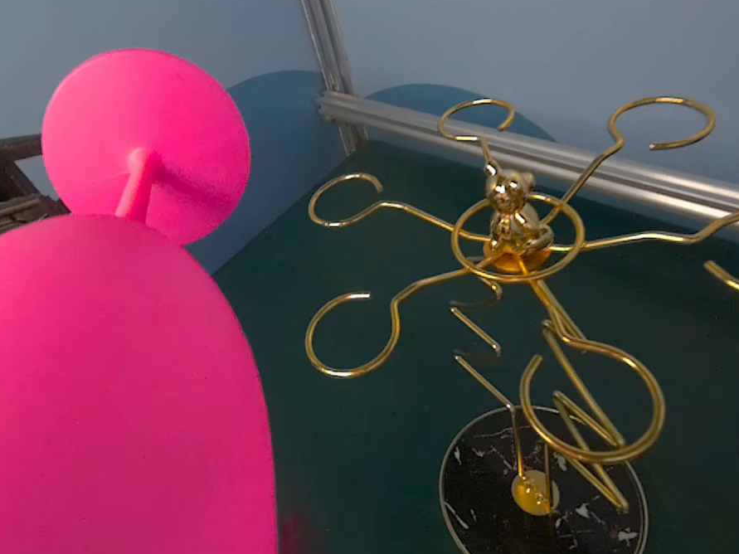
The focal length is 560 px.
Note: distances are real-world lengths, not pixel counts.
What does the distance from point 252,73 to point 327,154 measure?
0.640ft

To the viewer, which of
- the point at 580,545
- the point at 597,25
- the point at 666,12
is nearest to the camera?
the point at 580,545

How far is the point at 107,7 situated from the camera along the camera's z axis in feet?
2.122

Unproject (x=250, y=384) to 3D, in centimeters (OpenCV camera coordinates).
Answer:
(-2.0, 1.6, 8.9)

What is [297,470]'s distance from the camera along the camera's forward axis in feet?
1.945

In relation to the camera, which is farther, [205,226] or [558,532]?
[558,532]

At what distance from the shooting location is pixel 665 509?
20.31 inches

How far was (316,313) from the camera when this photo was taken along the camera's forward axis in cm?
73.4

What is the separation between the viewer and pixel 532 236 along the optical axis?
31.9 centimetres

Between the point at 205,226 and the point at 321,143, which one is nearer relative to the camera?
the point at 205,226

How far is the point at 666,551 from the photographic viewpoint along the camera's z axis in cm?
49.6

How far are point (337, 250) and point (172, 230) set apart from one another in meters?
0.628

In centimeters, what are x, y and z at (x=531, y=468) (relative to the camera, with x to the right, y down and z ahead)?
(13.0, 15.0, 53.4)

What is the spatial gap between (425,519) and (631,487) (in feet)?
0.545

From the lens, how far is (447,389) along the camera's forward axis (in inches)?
24.53

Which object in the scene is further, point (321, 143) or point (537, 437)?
point (321, 143)

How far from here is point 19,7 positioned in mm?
574

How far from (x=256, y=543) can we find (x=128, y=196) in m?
0.109

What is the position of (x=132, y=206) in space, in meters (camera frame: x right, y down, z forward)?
(-0.067, -0.019, 0.147)

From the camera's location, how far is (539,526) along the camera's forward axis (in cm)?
50.3

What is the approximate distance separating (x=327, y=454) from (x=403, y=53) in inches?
21.20

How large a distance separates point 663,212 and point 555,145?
0.434ft

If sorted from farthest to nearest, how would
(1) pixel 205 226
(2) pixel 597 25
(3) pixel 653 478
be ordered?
(2) pixel 597 25 > (3) pixel 653 478 > (1) pixel 205 226
